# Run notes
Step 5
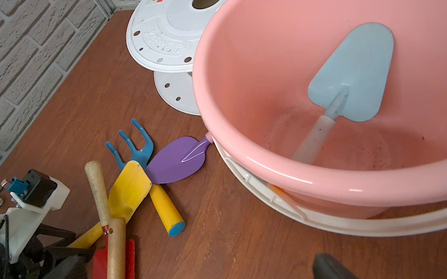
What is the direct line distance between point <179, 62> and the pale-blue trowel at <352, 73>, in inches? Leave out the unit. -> 8.3
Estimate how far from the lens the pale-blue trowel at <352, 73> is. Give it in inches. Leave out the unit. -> 10.3
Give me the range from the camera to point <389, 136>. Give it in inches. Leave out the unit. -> 11.6
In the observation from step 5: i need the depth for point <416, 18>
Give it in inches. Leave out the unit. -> 8.4
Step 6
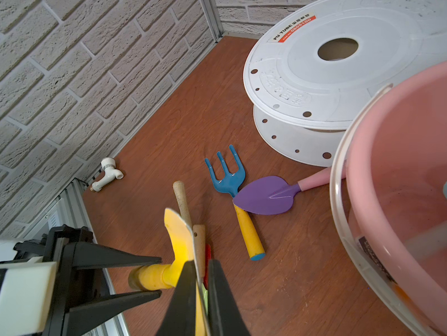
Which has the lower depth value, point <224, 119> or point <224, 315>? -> point <224, 315>
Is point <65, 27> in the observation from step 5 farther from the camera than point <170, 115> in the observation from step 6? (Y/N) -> Y.
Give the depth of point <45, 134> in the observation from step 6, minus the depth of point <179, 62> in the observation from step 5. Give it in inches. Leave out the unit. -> 6.0
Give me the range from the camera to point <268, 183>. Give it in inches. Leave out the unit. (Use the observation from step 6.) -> 14.2
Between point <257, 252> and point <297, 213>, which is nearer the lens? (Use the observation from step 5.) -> point <297, 213>
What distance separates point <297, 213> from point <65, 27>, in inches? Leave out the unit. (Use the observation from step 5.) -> 31.2
